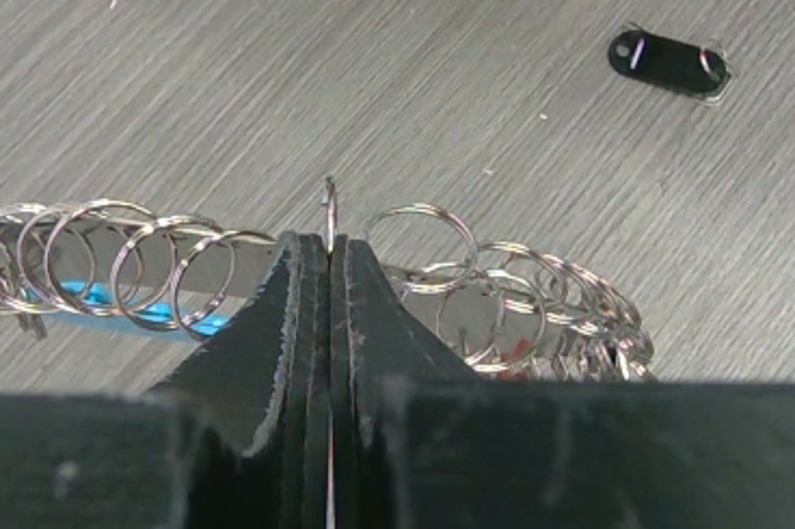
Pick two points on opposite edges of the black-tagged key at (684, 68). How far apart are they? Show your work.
True span: about 5.1 cm
Opposite edges: (608, 46), (728, 81)
Apparent span = sqrt((728 - 608)^2 + (81 - 46)^2) = 125 px
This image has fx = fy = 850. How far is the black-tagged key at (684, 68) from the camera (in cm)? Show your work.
Distance = focal length * true span / apparent span = 850 * 5.1 / 125 = 34.7 cm
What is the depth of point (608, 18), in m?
0.379
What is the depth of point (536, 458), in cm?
3.2
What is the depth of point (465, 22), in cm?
38.6
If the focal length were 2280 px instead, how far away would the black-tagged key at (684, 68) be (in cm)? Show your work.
Distance = focal length * true span / apparent span = 2280 * 5.1 / 125 = 93.0 cm
